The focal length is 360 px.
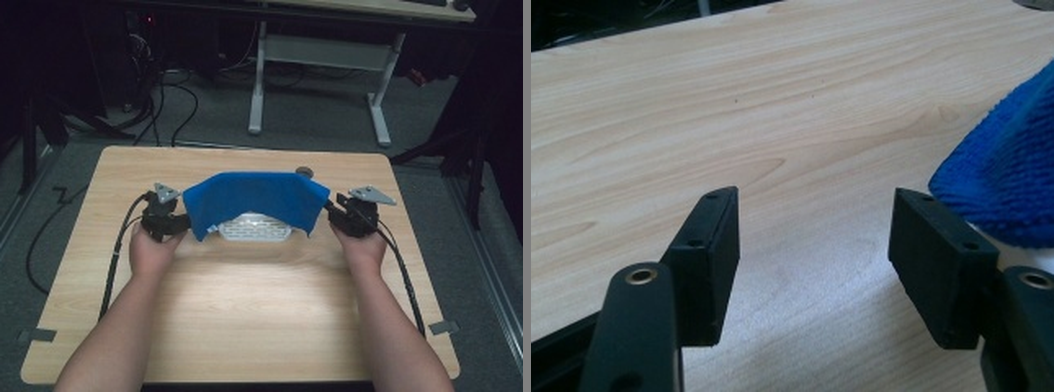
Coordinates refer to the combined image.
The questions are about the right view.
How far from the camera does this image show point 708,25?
0.922 feet

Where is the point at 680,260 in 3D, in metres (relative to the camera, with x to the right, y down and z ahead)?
(-0.024, 0.014, 0.074)

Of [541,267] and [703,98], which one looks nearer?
[541,267]

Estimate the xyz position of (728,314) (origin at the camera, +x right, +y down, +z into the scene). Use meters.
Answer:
(-0.026, 0.047, 0.140)

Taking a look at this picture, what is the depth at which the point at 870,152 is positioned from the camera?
196mm

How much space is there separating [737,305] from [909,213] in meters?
0.08

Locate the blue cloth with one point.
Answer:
(1045,164)

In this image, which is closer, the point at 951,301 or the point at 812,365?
the point at 951,301

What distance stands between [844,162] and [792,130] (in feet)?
0.12

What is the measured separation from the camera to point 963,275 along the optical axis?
73 millimetres

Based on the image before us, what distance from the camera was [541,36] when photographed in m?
1.34

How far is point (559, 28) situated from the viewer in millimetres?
1498

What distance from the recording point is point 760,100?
0.732 feet

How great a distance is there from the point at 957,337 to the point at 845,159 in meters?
0.13

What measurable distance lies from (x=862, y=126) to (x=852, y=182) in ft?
0.14

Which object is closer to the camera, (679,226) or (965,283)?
(965,283)

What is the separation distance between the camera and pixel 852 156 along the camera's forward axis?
0.19 m

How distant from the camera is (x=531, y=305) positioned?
14.1 centimetres
